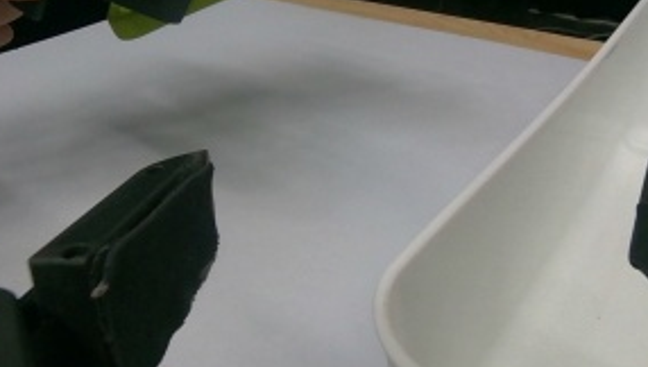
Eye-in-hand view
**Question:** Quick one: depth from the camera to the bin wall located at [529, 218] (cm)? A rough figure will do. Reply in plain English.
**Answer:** In this image, the depth of the bin wall located at [529, 218] is roughly 18 centimetres.

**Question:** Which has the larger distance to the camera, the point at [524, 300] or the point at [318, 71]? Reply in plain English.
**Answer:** Ranking the point at [524, 300] and the point at [318, 71] by depth, the farther comes out as the point at [318, 71].

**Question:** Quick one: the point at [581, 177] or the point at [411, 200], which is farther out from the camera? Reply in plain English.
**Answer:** Out of the point at [411, 200] and the point at [581, 177], the one further from the camera is the point at [411, 200].

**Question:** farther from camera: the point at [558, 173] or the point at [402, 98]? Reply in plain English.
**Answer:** Comparing the point at [402, 98] and the point at [558, 173], the more distant object is the point at [402, 98].

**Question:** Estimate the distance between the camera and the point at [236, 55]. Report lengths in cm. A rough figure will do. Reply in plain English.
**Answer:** Looking through the camera, the point at [236, 55] is about 47 centimetres away.

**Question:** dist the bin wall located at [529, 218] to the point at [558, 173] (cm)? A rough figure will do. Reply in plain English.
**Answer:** From the bin wall located at [529, 218] to the point at [558, 173] it is 3 centimetres.

